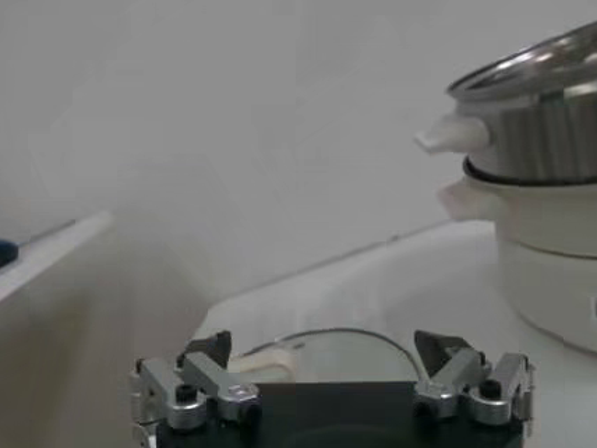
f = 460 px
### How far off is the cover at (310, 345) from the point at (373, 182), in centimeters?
29.3 centimeters.

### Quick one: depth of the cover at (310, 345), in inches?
20.3 inches.

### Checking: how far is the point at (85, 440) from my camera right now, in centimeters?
85.3 centimeters.

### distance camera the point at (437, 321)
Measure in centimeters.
47.1 centimeters.

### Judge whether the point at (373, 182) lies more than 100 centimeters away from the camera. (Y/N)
N.

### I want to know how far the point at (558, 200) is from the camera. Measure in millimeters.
304 millimeters.

